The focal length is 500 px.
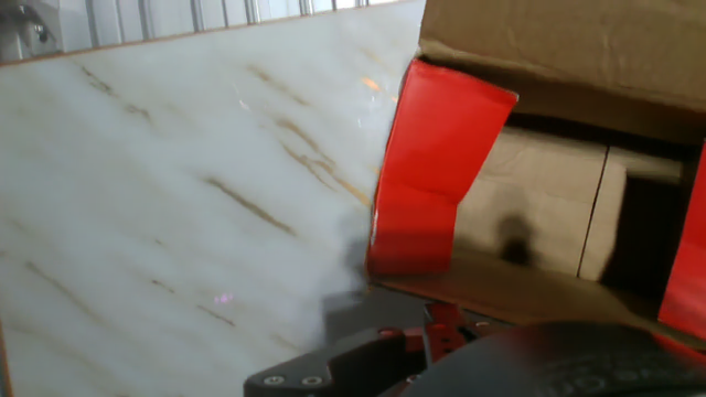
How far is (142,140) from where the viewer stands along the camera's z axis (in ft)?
1.37

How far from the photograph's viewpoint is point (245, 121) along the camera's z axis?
411 millimetres

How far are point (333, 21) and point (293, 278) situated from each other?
21.2cm

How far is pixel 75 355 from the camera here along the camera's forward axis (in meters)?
0.44

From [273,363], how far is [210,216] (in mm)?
135

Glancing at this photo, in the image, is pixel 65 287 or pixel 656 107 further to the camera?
pixel 65 287

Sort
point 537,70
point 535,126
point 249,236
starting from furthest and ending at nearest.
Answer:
point 249,236, point 535,126, point 537,70

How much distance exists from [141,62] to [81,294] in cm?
20.5

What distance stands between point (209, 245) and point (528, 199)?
0.868ft

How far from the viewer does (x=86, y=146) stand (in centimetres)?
42.1

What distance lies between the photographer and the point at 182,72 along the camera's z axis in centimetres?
41.2

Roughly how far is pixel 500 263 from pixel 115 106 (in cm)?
33.8

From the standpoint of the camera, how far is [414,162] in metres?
0.28

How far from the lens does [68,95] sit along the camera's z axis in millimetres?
420

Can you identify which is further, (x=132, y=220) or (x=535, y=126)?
(x=132, y=220)

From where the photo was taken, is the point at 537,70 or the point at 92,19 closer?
the point at 537,70

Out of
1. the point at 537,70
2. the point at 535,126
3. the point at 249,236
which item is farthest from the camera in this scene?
the point at 249,236

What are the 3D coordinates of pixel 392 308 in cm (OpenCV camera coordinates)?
(2.7, 8.9, 41.3)

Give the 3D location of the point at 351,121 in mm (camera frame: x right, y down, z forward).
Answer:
(-7, -64, 405)

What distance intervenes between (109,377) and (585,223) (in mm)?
419

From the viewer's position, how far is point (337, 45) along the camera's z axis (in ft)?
1.32

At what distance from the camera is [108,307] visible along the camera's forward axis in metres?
0.43

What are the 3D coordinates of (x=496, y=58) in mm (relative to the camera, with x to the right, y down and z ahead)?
(71, -73, 259)
